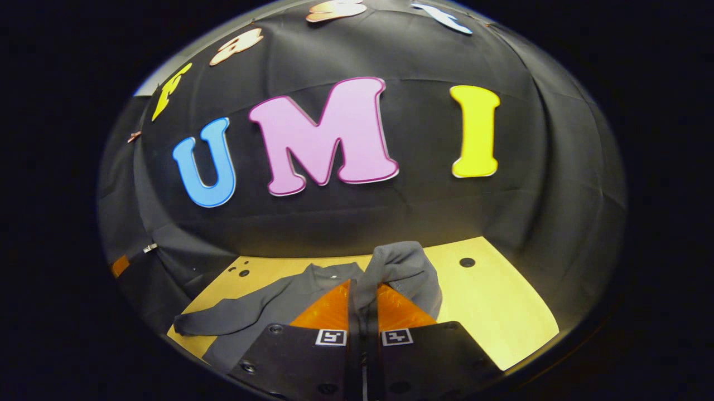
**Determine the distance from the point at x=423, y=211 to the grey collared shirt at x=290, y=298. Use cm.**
49.2 cm

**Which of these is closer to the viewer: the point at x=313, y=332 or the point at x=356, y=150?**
the point at x=313, y=332

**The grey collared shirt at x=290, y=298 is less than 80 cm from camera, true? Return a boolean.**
true

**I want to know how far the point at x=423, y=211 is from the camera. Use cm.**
49.8 cm

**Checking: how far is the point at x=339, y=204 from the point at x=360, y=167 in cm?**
13.1 cm

